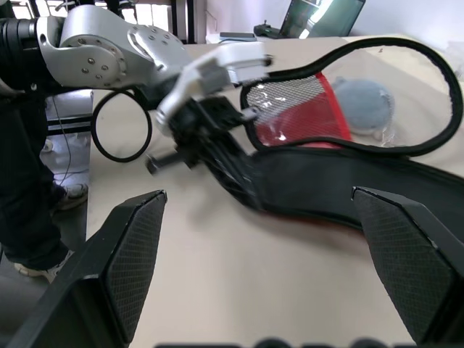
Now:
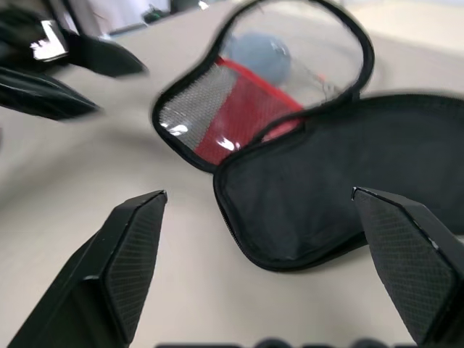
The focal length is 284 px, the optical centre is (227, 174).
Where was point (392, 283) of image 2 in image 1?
on the gripper
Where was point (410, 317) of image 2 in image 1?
on the gripper
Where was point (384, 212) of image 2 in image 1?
on the gripper
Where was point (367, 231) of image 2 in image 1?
on the gripper
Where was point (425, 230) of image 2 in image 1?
on the gripper
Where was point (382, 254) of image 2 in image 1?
on the gripper
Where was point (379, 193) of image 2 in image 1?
on the gripper
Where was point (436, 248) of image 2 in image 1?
on the gripper
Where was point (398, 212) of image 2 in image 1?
on the gripper
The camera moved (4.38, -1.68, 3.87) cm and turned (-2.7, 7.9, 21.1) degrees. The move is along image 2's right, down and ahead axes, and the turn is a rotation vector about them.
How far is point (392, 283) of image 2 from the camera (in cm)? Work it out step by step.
Same point in image 1: it moves with the camera, so can't triangulate
Depth by eye: about 8.0 cm
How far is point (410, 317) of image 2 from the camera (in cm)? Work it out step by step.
Same point in image 1: it moves with the camera, so can't triangulate
Depth by eye: about 7.2 cm
